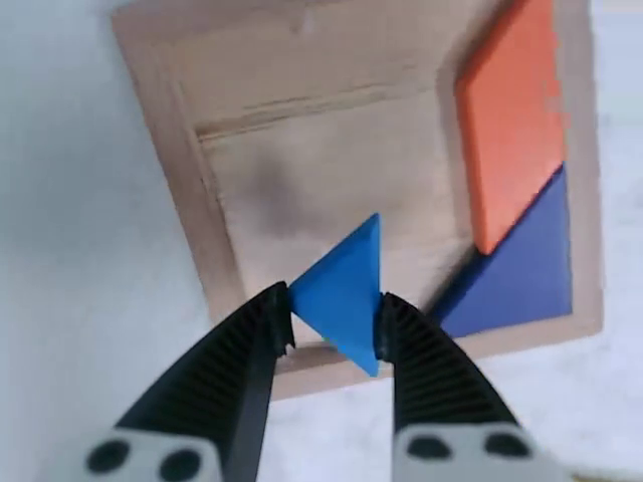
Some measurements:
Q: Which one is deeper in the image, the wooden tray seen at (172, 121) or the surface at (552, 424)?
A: The surface at (552, 424).
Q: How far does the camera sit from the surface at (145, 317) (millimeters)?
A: Approximately 148 mm.
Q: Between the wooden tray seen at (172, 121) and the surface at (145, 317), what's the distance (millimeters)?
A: Approximately 65 mm.
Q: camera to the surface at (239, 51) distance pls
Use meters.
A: Approximately 0.120 m.
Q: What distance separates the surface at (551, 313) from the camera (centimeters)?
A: Approximately 14.8 cm.
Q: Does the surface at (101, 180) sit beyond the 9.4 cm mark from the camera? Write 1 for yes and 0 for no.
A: 1
